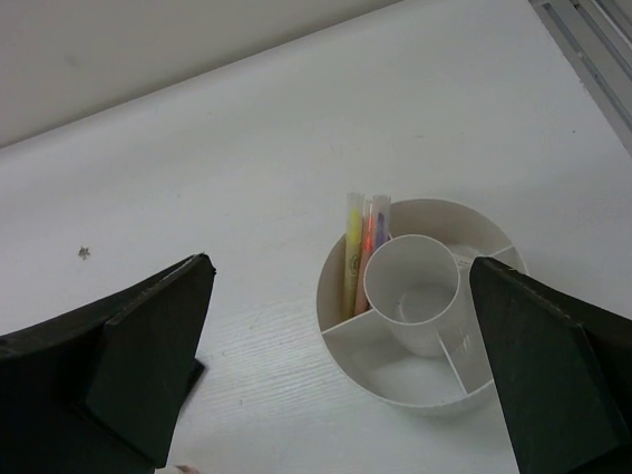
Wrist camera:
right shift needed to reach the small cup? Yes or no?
Yes
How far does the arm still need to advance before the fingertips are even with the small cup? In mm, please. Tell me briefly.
Around 106 mm to go.
